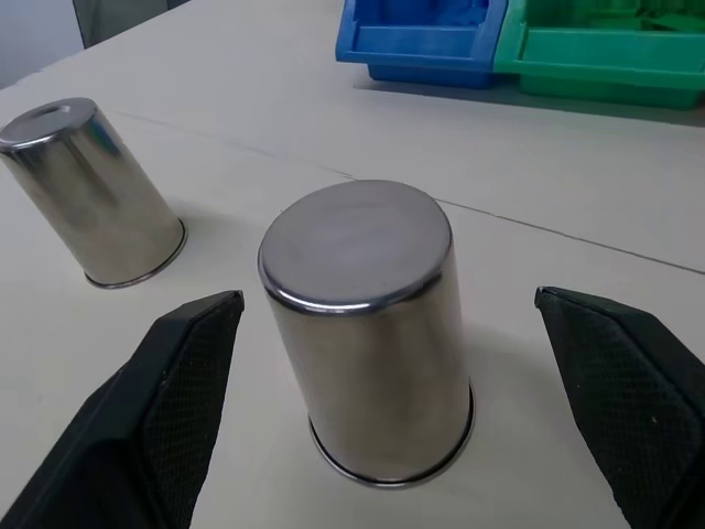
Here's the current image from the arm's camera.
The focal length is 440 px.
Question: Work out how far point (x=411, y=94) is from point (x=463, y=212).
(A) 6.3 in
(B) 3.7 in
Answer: A

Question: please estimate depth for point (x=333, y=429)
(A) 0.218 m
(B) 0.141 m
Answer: B

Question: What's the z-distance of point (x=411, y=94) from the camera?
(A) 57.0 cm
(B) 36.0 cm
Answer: B

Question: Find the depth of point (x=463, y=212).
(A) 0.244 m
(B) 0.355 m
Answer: A

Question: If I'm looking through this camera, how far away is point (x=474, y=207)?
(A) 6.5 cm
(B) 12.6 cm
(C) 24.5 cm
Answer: C

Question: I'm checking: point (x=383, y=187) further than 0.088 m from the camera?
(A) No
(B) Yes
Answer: B

